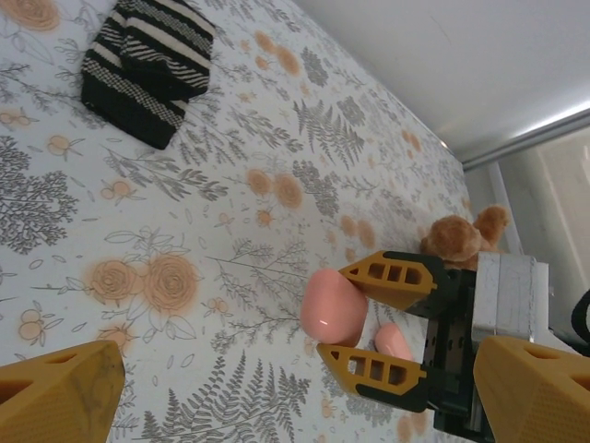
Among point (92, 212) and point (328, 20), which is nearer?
point (92, 212)

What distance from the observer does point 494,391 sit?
0.086 m

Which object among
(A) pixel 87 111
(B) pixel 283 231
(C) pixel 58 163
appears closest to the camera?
(C) pixel 58 163

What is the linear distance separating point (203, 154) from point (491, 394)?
291mm

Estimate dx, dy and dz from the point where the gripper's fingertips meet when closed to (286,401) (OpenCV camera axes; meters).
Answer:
(-0.006, 0.121, 0.220)

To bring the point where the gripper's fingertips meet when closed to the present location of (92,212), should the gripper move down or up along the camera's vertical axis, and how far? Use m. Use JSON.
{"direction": "up", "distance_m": 0.041}

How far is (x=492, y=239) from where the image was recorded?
582 mm

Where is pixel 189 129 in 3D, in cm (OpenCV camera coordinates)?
(-9.1, -8.3, 32.5)

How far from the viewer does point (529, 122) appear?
2.819ft

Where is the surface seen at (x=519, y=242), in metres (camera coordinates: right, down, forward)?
(0.557, 0.050, 0.878)

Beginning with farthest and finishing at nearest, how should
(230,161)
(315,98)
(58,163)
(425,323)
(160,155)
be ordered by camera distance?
(425,323), (315,98), (230,161), (160,155), (58,163)

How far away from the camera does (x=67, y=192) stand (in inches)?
9.34

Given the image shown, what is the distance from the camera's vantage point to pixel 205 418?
258 millimetres

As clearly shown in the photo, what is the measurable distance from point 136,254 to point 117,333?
5.5 centimetres

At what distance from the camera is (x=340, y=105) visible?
543 millimetres

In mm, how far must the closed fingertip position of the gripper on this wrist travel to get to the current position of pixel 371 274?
160

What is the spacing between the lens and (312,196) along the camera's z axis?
427 millimetres

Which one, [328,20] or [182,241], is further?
[328,20]

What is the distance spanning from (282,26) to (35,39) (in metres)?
0.325

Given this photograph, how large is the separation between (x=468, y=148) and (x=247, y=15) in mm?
733

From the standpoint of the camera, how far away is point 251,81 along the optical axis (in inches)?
16.06

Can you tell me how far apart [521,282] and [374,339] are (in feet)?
0.979

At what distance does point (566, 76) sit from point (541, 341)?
82.2cm

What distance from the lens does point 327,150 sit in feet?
1.575

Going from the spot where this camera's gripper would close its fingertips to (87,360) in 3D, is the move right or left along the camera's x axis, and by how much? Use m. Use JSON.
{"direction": "left", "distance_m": 0.047}

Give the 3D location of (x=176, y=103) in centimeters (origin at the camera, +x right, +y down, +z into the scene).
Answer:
(-10.1, -10.3, 31.8)

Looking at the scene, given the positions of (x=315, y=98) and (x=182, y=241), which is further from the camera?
(x=315, y=98)
